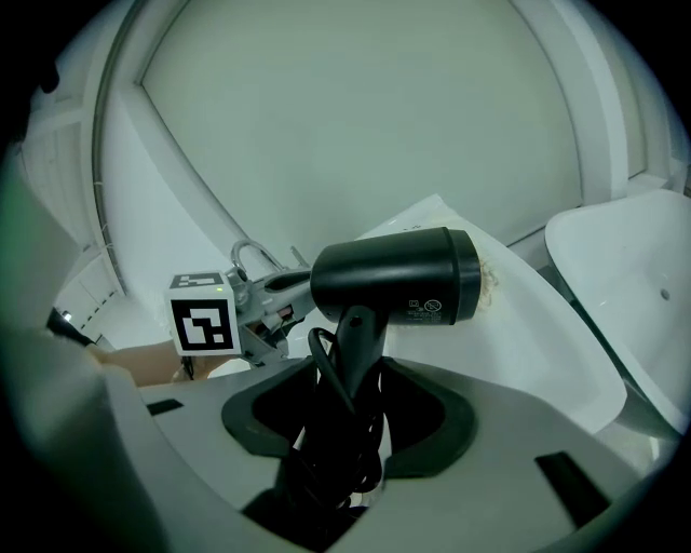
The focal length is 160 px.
The depth of pixel (402, 352) is 20.7 centimeters.
Relative to the camera, pixel (247, 183) is deeper than pixel (316, 133) by 12.7 centimeters.
In camera coordinates, pixel (299, 220) has a depth of 63.3 centimeters.
The image puts pixel (258, 164) at a depth of 51.3 centimeters.
The vector from pixel (247, 146) to pixel (316, 133) has a length of 28.5 centimeters.
Going straight from pixel (428, 271) to pixel (402, 352) covers 15.0 centimeters.
Between pixel (428, 271) and pixel (247, 146), the one that comes first in depth is pixel (428, 271).
